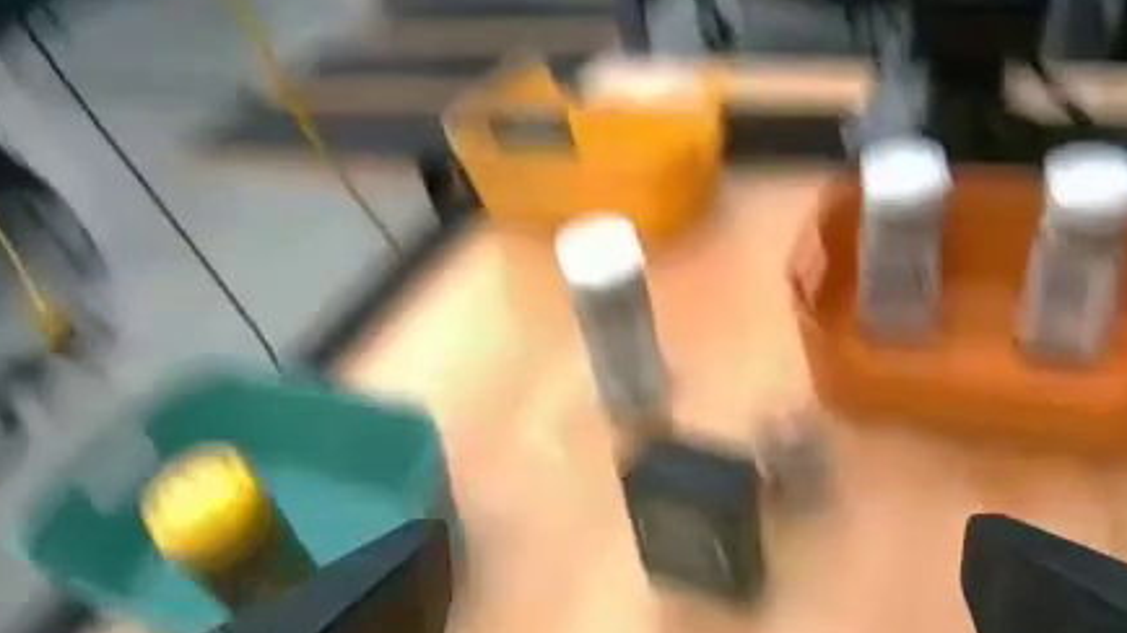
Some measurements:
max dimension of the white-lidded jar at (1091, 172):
115mm.
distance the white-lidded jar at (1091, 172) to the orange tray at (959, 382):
128mm.
